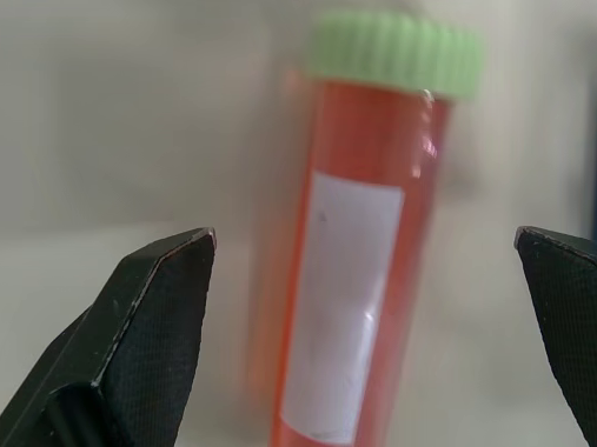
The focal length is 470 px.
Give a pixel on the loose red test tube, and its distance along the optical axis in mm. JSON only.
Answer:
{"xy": [353, 286], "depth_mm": 100}

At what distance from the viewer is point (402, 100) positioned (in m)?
0.090

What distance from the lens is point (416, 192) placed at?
99 millimetres

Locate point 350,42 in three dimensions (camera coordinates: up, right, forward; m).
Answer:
(0.035, 0.010, 0.088)

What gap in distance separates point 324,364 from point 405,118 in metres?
0.057

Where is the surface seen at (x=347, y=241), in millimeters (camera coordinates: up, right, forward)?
(-4, 10, 97)

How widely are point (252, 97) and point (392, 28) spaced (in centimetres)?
3.5

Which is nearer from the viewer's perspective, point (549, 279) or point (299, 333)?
point (549, 279)

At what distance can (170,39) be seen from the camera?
0.100m

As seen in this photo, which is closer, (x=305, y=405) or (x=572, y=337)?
(x=572, y=337)

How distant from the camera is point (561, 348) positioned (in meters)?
0.081

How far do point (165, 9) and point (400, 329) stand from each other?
9.1 centimetres

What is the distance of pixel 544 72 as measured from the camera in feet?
0.359

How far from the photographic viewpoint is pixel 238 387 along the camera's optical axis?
0.121 meters

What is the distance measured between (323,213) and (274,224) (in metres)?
0.019

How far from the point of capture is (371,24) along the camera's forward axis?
8.6 cm

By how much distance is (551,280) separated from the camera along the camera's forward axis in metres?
0.084
